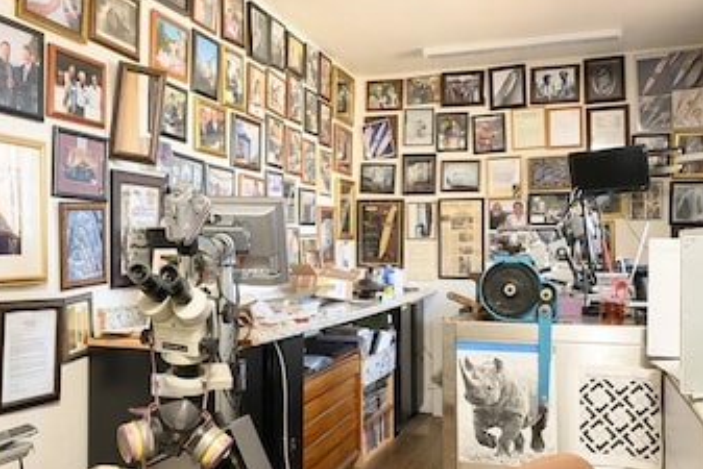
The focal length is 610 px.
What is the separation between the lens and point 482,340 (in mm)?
2021

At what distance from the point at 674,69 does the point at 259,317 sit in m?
3.45

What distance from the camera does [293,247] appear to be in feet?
13.0

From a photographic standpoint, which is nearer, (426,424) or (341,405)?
(341,405)

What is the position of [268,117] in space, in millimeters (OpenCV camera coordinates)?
(-505, -684, 3593)

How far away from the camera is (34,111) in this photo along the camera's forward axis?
1983 mm

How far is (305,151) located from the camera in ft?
13.6

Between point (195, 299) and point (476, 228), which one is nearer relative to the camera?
point (195, 299)

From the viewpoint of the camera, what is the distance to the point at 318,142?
172 inches

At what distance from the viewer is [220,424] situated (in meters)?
1.42

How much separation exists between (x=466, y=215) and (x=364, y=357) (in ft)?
5.59

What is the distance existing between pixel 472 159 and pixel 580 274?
7.58 ft

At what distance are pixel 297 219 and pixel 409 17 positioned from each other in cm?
144

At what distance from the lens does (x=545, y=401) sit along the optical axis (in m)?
1.94

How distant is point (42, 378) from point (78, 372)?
0.58ft

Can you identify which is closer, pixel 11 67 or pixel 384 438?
pixel 11 67

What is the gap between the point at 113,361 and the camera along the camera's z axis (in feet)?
7.10

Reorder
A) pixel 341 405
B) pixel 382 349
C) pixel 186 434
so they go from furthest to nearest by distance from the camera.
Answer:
pixel 382 349, pixel 341 405, pixel 186 434

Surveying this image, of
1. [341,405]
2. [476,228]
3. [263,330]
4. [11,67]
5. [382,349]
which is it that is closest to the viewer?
[11,67]

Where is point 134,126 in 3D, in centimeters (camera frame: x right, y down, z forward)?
(-89, -44, 244)

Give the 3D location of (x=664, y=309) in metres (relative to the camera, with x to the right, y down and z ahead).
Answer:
(0.88, 0.22, 1.77)

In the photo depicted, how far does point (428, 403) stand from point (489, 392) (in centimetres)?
304

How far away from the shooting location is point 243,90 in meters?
3.31
